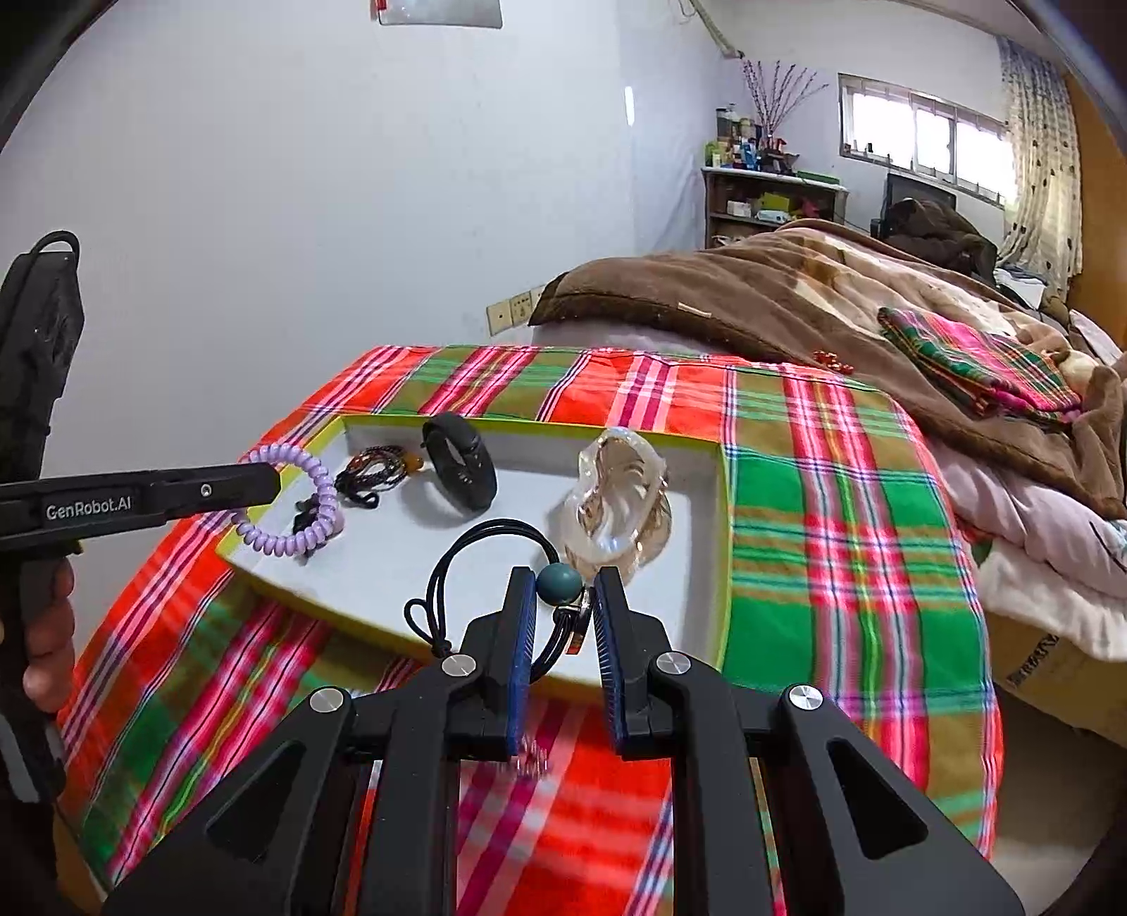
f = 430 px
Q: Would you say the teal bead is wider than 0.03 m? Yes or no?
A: no
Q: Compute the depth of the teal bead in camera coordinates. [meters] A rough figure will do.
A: 0.12 m
